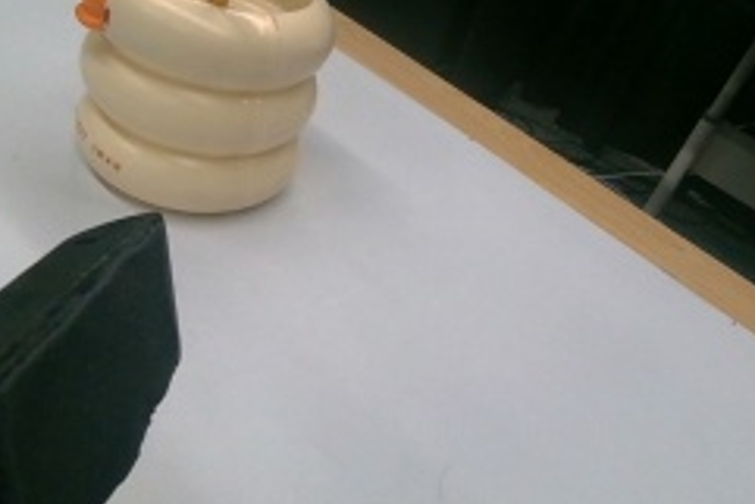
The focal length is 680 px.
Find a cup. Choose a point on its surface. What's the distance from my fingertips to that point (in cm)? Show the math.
Where the fingertips would meet: at (478, 233), depth ≈ 11.2 cm
Cup: at (198, 79), depth ≈ 26.6 cm
Ahead = object depth − fingertip depth = 26.6 − 11.2 = 15.4 cm
Right of the fingertips ≈ -9.7 cm
Down from the fingertips ≈ -5.1 cm
Total distance = √(ahead² + right² + down²) = √(15.4² + (-9.7)² + (-5.1)²) = 18.9 cm
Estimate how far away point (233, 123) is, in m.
0.282
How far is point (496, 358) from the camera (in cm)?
30.4
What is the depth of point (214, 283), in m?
0.282
